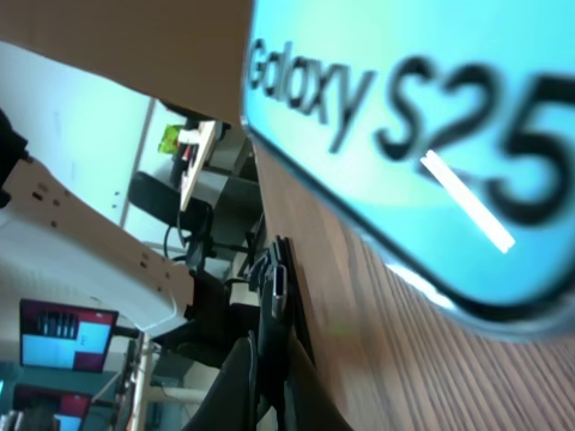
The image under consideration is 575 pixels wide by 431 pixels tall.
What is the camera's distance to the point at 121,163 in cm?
298.3

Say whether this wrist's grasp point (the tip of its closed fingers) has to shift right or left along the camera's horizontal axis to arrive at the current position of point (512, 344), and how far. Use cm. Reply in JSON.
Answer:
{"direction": "right", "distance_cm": 13.8}

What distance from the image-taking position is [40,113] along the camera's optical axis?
2694mm

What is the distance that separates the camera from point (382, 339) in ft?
1.118

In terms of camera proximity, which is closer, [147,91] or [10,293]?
[147,91]

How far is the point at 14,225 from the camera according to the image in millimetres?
263

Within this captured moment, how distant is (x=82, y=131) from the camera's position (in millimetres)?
2802

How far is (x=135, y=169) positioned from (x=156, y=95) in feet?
7.918

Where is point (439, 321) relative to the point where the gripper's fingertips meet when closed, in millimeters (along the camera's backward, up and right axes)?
(-195, -43, 116)

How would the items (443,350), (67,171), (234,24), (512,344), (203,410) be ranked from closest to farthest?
(203,410) → (512,344) → (443,350) → (234,24) → (67,171)

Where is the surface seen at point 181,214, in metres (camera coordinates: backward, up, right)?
(-2.878, 0.005, -0.794)

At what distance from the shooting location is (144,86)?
0.781 m

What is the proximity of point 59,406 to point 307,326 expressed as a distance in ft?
7.097

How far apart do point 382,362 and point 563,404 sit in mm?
146

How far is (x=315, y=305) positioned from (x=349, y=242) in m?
0.091

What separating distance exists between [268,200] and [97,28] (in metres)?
0.464

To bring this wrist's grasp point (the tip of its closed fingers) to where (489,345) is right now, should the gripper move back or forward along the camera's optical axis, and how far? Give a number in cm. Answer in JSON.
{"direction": "forward", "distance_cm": 15.5}

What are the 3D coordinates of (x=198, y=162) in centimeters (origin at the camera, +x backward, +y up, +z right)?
(-229.0, 31.7, -53.1)

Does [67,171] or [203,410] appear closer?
[203,410]

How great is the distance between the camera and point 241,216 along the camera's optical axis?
3.021 meters

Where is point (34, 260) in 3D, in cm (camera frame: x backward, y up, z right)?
(-29.1, -3.5, -19.6)

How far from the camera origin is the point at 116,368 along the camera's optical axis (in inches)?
83.26

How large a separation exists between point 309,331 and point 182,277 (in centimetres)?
16.4

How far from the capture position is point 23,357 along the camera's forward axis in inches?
73.63

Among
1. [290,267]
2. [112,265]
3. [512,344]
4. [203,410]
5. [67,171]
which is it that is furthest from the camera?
[67,171]

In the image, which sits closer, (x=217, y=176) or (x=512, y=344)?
(x=512, y=344)

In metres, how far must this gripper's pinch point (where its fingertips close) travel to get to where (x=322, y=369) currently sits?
0.349
